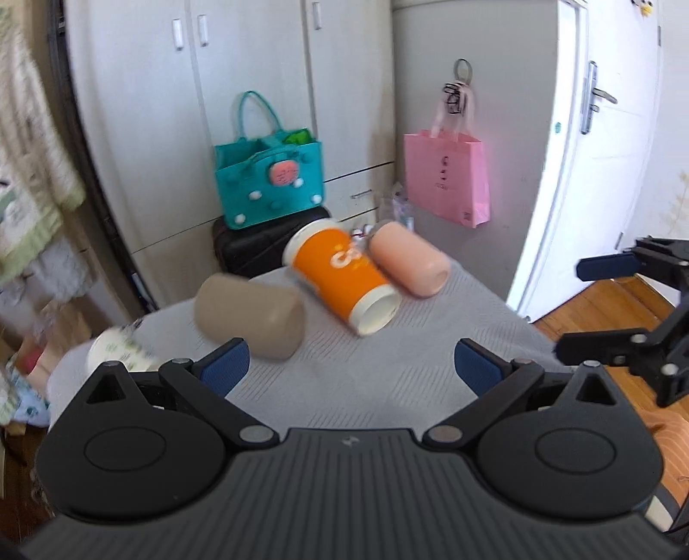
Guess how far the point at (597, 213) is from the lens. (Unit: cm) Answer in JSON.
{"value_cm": 95.0}

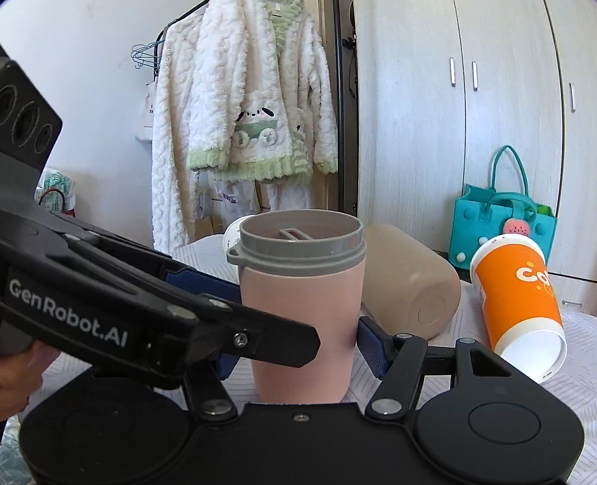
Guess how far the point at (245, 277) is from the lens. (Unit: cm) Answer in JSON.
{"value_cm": 11.4}

